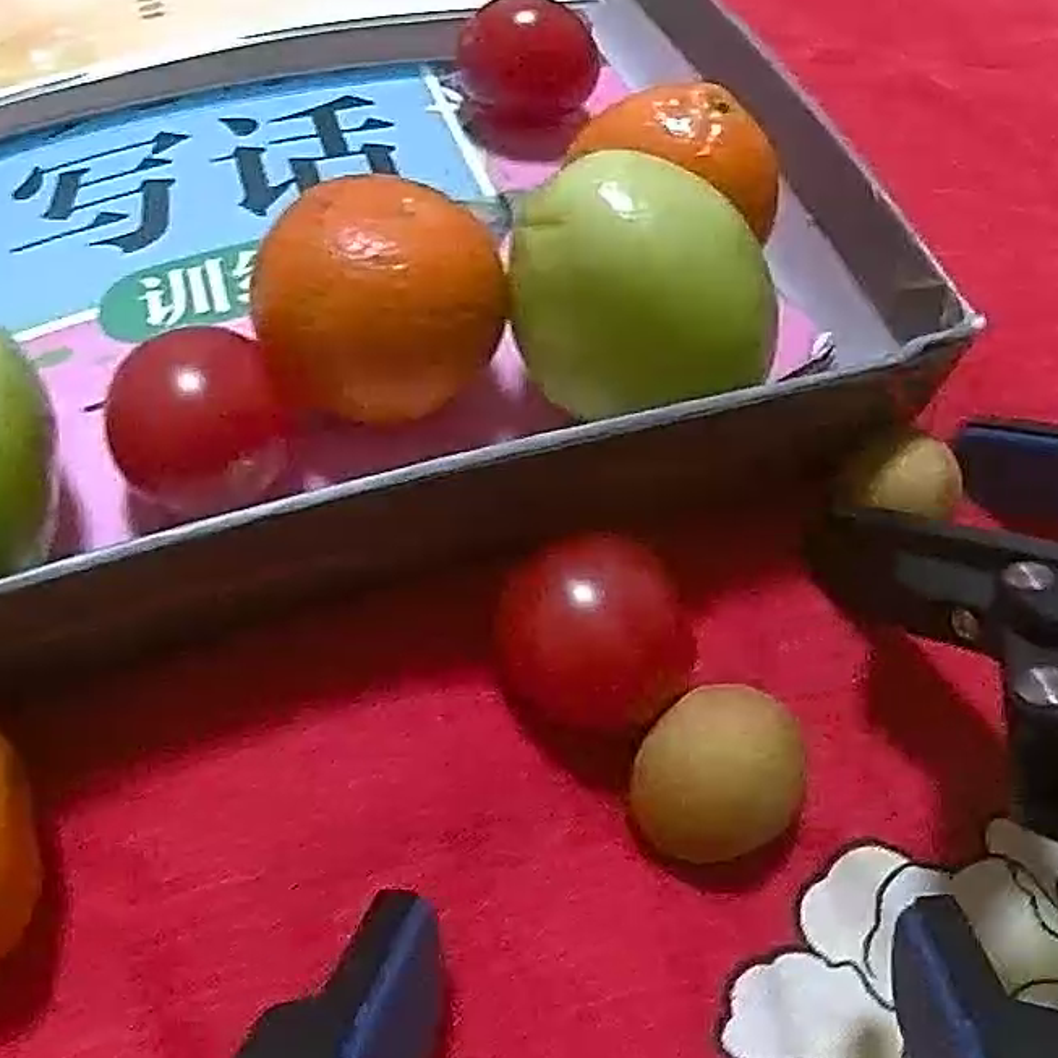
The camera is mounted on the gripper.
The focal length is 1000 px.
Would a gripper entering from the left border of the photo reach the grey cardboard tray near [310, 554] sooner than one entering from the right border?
yes

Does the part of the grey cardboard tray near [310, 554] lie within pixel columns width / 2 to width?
no

